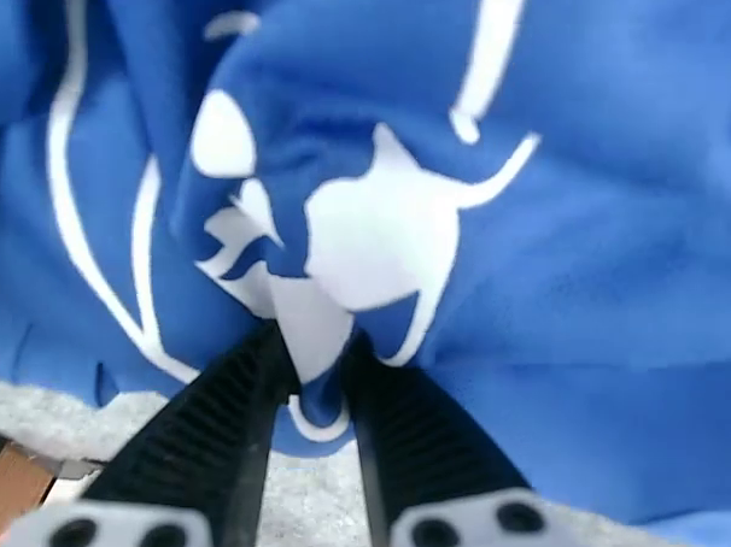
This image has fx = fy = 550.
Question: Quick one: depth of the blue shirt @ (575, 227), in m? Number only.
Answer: 0.104

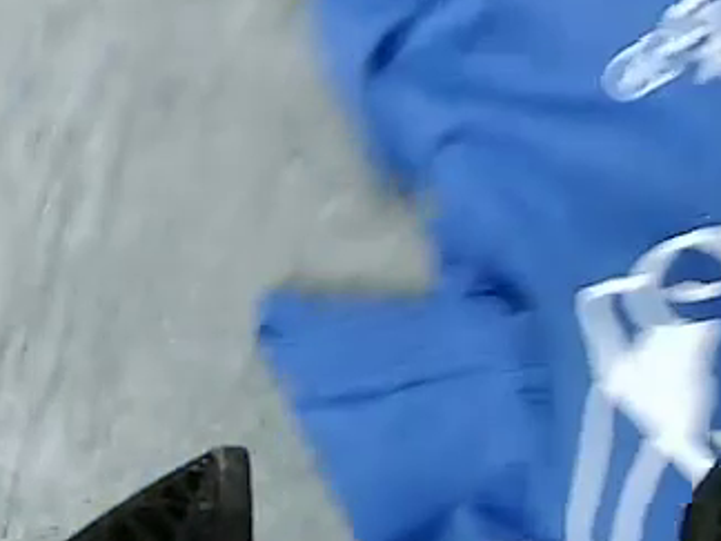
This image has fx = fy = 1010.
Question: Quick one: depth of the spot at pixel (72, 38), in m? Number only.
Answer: 0.258

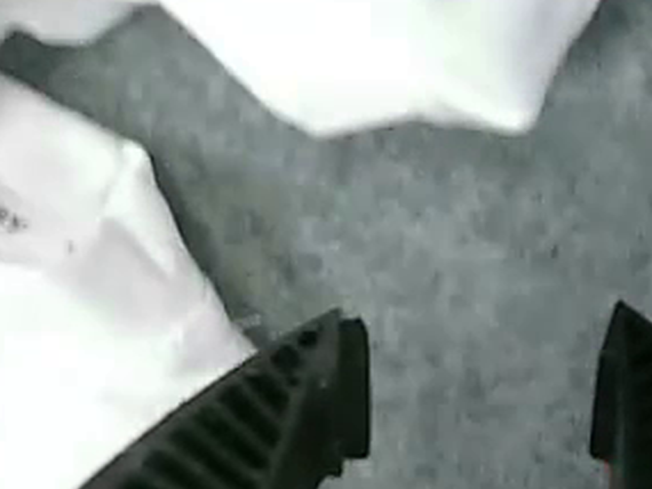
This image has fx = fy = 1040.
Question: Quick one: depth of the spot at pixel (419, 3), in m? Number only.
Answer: 0.146

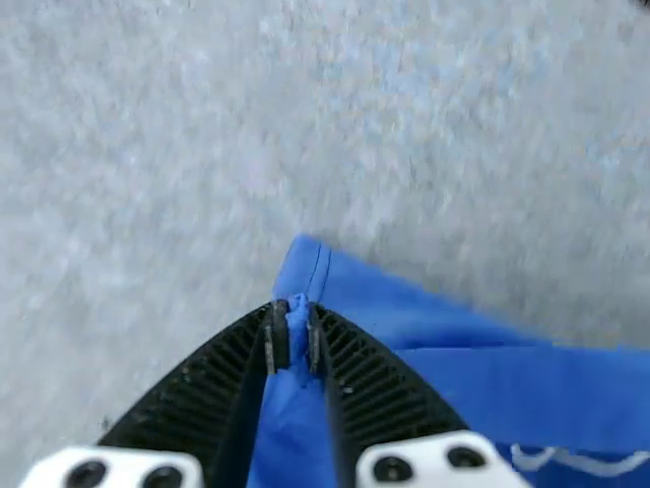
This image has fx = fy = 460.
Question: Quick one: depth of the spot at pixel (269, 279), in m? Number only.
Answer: 0.249

